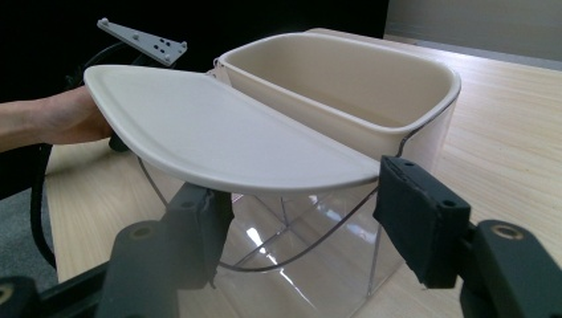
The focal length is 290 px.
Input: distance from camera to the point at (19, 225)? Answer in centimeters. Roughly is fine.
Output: 131 cm
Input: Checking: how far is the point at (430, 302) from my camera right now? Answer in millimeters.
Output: 192 mm
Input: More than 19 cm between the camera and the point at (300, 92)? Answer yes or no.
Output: Yes
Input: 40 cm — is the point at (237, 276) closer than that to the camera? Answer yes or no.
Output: Yes
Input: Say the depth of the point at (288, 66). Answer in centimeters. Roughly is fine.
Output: 25 cm
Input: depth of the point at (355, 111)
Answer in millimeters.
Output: 225 mm
